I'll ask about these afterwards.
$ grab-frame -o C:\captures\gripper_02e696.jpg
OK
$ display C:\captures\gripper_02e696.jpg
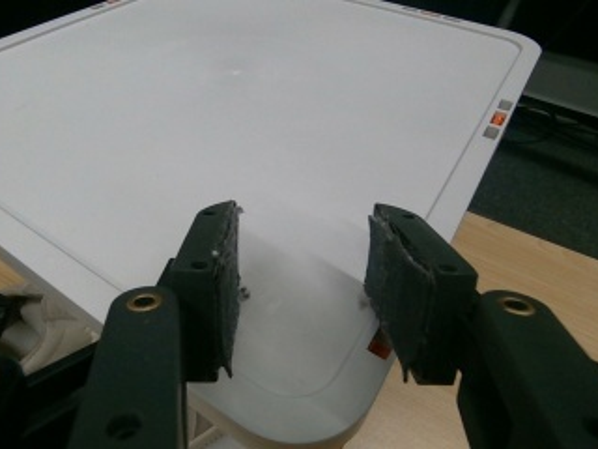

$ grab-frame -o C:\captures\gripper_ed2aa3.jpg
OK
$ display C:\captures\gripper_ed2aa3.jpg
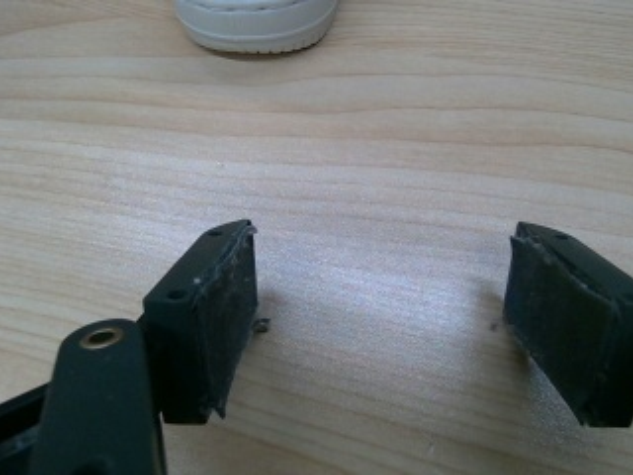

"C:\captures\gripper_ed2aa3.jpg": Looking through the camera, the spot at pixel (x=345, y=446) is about 9 centimetres away.
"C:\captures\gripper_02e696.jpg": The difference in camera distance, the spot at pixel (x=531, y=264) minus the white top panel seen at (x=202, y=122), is 18 centimetres.
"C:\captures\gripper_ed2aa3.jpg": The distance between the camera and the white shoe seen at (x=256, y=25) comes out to 14 centimetres.
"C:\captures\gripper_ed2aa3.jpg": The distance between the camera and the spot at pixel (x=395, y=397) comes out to 10 centimetres.
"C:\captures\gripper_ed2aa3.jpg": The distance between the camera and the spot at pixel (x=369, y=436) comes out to 9 centimetres.
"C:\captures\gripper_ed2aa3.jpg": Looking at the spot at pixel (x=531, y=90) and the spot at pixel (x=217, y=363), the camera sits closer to the spot at pixel (x=217, y=363).
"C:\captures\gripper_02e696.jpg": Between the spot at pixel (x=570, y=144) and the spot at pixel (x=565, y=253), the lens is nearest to the spot at pixel (x=565, y=253).
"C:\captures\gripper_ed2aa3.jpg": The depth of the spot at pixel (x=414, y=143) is 13 centimetres.
